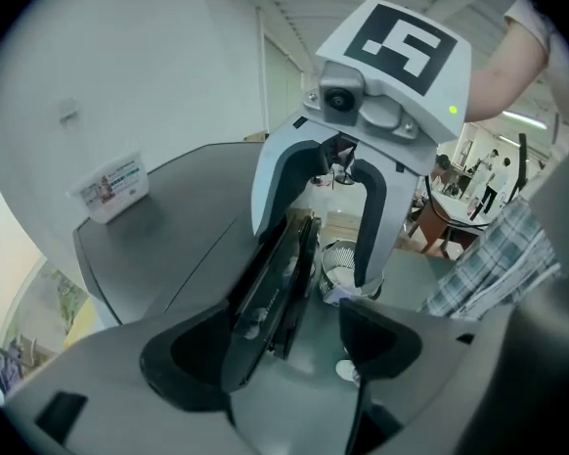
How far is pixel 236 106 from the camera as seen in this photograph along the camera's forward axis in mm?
1182

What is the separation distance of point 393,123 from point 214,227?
0.669 feet

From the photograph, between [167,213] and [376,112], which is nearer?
[376,112]

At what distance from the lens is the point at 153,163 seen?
0.637 metres

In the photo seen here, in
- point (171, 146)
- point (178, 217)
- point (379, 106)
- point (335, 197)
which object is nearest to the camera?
point (379, 106)

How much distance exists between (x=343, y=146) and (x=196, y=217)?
7.70 inches

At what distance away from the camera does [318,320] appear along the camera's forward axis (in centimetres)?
81.3

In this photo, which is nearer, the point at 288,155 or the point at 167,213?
the point at 288,155

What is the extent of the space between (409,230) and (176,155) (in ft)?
7.857

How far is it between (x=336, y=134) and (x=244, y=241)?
0.134 meters

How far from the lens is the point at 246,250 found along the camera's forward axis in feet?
0.467

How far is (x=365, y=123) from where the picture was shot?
98 millimetres

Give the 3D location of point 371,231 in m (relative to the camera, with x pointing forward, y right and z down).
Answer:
(0.109, 0.070, 0.003)

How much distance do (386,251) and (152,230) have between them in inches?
10.95

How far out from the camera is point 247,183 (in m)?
0.247

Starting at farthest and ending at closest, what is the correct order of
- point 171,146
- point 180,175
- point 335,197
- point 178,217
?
1. point 335,197
2. point 171,146
3. point 180,175
4. point 178,217

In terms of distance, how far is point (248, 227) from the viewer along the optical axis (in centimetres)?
16.6

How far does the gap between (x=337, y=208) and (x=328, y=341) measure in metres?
1.775

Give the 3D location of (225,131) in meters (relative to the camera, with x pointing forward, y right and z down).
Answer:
(1.158, -0.537, -0.876)

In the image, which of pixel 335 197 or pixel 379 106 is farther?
pixel 335 197

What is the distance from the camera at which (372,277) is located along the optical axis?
11.1cm

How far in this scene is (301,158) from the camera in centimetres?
12.5

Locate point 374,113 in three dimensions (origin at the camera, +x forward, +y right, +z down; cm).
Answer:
(8.8, 7.0, -8.9)
